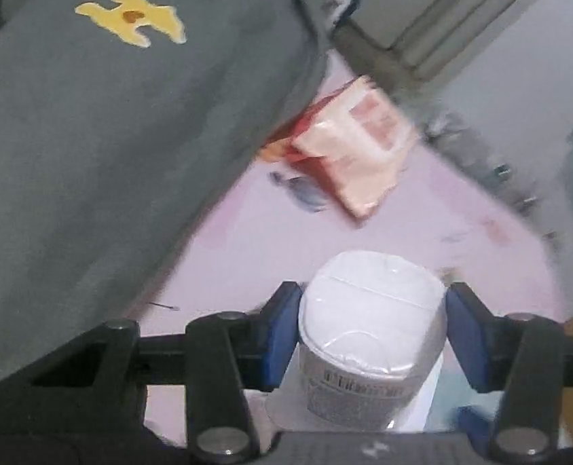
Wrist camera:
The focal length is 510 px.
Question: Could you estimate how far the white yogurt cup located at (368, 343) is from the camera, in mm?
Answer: 134 millimetres

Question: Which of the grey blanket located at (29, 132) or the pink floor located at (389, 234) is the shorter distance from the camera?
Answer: the grey blanket

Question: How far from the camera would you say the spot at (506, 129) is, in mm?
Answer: 2083 millimetres

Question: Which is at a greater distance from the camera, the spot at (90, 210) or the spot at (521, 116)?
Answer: the spot at (521, 116)

